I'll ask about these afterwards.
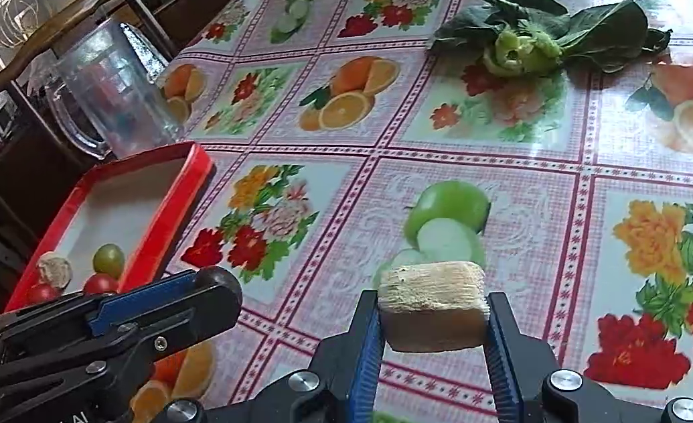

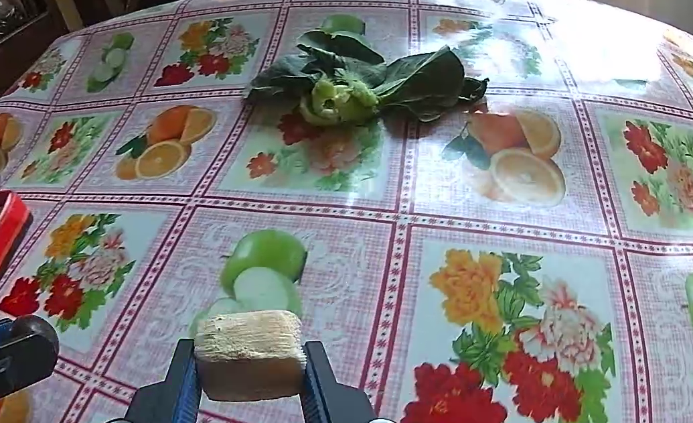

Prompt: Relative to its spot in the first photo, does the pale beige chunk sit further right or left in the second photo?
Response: left

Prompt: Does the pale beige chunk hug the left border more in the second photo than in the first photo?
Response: yes

